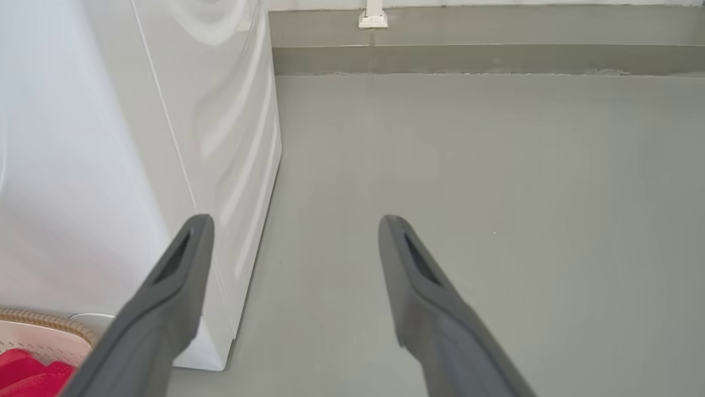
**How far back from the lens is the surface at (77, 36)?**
7.0 inches

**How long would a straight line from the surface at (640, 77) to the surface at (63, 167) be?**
41.6 inches

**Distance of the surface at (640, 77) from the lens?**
36.4 inches

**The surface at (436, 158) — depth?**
29.1 inches

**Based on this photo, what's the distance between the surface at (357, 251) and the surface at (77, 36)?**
18.1 inches

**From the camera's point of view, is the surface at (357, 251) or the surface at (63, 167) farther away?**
The surface at (357, 251)

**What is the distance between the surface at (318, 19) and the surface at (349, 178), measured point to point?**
19.4 inches

